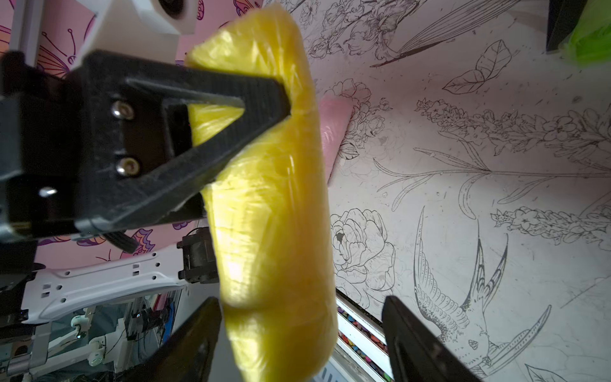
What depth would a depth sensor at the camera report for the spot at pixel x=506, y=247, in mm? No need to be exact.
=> About 219 millimetres
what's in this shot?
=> A black robot gripper holds a long yellow plastic-wrapped item over a white surface printed with line-art flowers and birds, with another robot arm and pink butterfly-patterned material on the left.
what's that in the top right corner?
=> something bright green, partly cut off, next to a black part
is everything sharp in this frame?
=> no, the lower end of the nearest item and the bottom-edge fingers are blurry
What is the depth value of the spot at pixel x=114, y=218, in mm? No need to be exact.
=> About 82 millimetres
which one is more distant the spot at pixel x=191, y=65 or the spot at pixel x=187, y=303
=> The spot at pixel x=187, y=303
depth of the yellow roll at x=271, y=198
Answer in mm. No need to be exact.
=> About 85 millimetres
